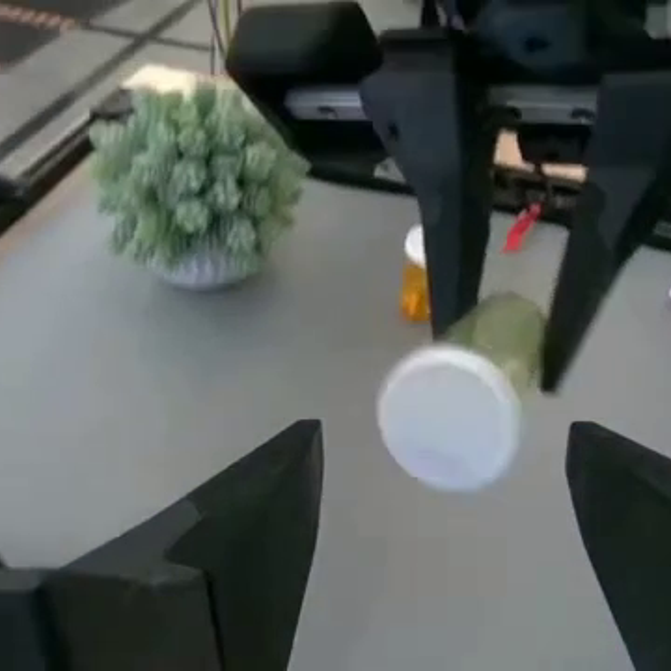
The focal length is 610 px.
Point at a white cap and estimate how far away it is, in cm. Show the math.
Pixel: (448, 410)
Edges: (383, 384), (514, 450)
Size in the image = √((514 − 383)² + (450 − 384)²) = 147 px
Real size ≈ 2.6 cm
Distance = focal length × real size ÷ size in the image = 610 × 2.6 ÷ 147 = 10.8 cm
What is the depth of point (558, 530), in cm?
36.5
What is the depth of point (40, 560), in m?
0.318
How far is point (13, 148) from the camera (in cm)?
200.5
